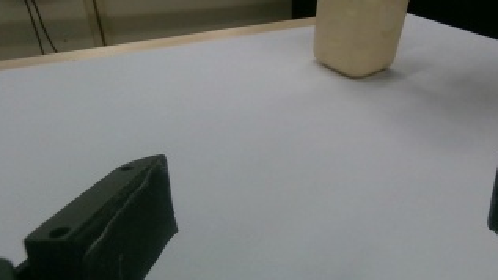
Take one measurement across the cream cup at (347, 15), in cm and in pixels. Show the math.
Real size ≈ 9.8 cm
Edges: (315, 11), (403, 22)
Apparent size = √((403 - 315)² + (22 - 11)²) = 89 px
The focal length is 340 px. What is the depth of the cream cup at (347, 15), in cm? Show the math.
Distance from the camera = focal length × real size / apparent size = 340 × 9.8 / 89 = 37.4 cm
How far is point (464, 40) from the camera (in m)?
0.564
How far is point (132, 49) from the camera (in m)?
0.459
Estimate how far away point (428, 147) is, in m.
0.286
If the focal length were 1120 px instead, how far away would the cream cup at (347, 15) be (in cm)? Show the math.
Distance from the camera = focal length × real size / apparent size = 1120 × 9.8 / 89 = 123.3 cm
